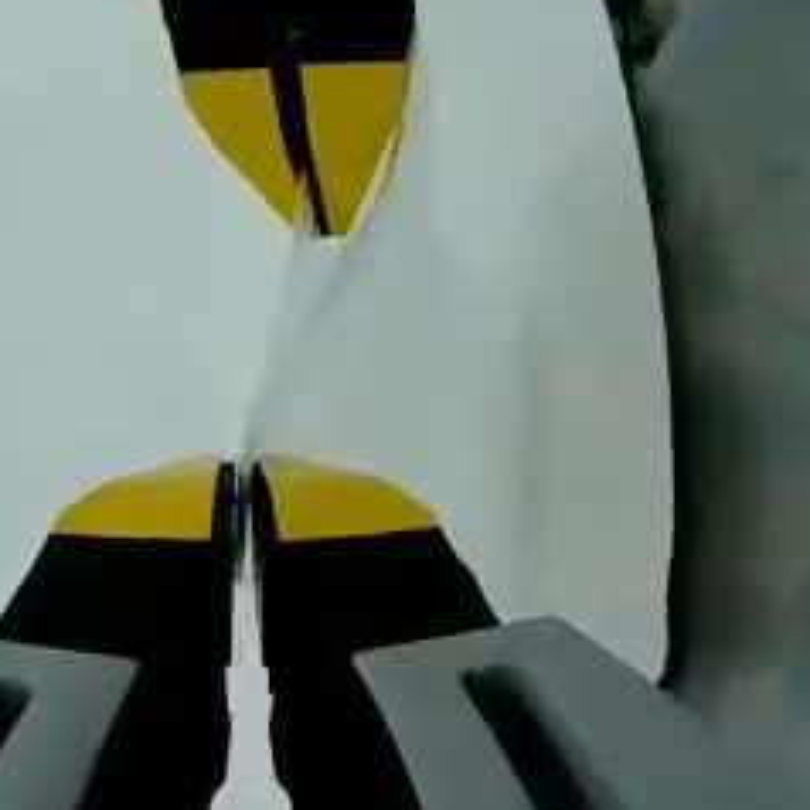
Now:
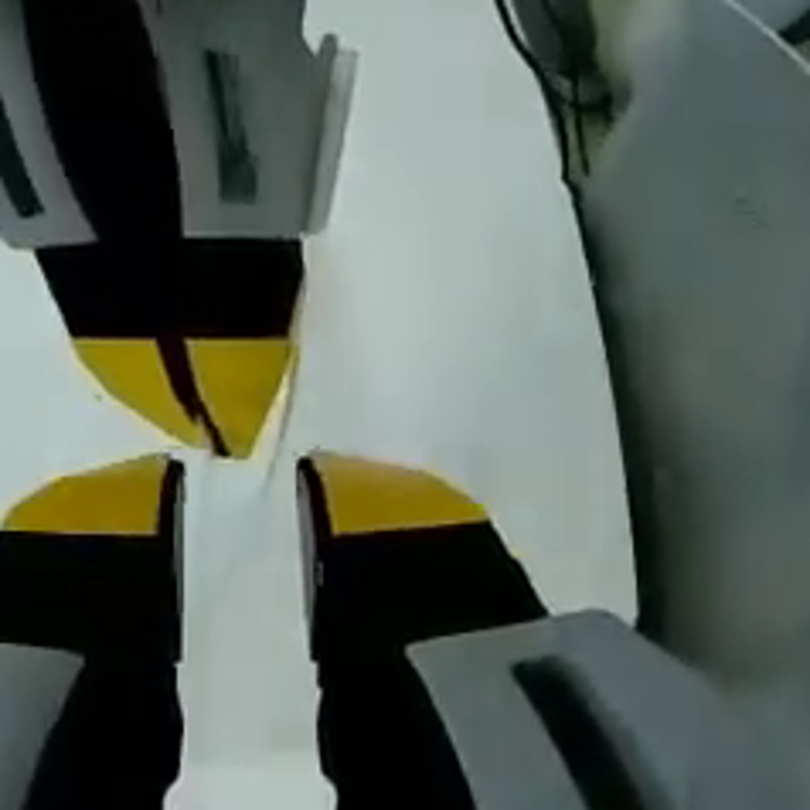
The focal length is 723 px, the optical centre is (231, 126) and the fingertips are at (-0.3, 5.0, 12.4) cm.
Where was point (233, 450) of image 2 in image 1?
[333, 227]
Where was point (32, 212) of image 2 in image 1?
out of view
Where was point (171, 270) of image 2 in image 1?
out of view
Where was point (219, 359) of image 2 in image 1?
[333, 91]
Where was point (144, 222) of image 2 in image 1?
out of view
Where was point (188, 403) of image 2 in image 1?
[296, 153]
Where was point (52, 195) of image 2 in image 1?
out of view
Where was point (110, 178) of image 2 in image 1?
out of view
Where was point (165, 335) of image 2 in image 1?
[280, 64]
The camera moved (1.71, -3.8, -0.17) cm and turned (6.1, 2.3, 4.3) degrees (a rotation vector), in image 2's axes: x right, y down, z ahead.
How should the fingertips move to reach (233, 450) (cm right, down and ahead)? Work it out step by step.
In image 1: (333, 227)
Lens distortion: too large to triangulate
Depth ≈ 15.7 cm
Right of the camera ≈ 0.0 cm
Down from the camera ≈ 7.6 cm
Offset = (right, down, depth) - fingertips = (0.0, 7.6, 15.7) - (-0.3, 5.0, 12.4) = (0.3, 2.6, 3.3) cm
Would closing now pinch that exact spot? no
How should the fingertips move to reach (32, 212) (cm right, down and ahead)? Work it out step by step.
In image 1: out of view, so can't triangulate
Depth ≈ 13.5 cm
Right of the camera = (x - centre x) · depth / focal length = (32 - 231) · 13.5 / 723 = -3.7 cm
Down from the camera = (y - centre y) · depth / focal length = (212 - 126) · 13.5 / 723 = 1.6 cm
Offset = (right, down, depth) - fingertips = (-3.7, 1.6, 13.5) - (-0.3, 5.0, 12.4) = (-3.4, -3.4, 1.1) cm
Would closing now pinch that exact spot? no
